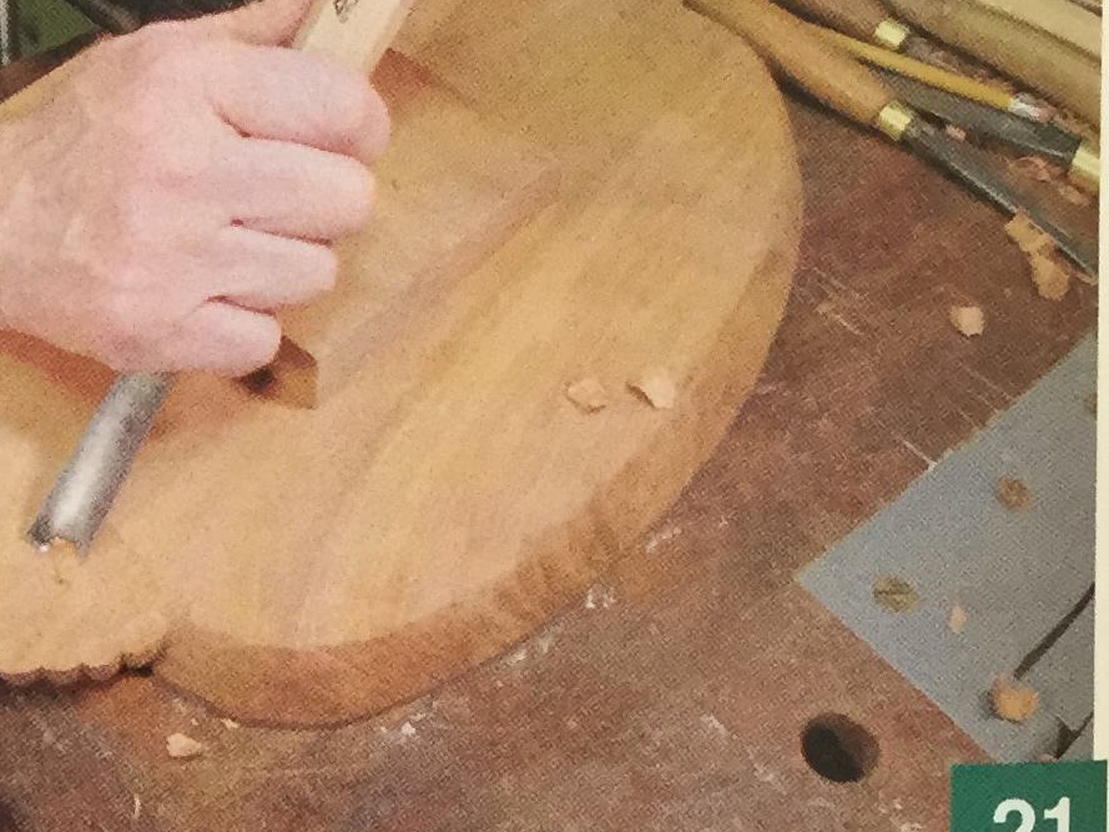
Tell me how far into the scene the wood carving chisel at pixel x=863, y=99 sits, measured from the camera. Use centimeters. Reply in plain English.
The camera is separated from the wood carving chisel at pixel x=863, y=99 by 77.1 cm.
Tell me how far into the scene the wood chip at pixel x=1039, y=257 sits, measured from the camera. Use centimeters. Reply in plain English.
The camera is separated from the wood chip at pixel x=1039, y=257 by 74.6 cm.
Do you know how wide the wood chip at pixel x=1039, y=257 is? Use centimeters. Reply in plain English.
In reality, the wood chip at pixel x=1039, y=257 is 1.3 cm wide.
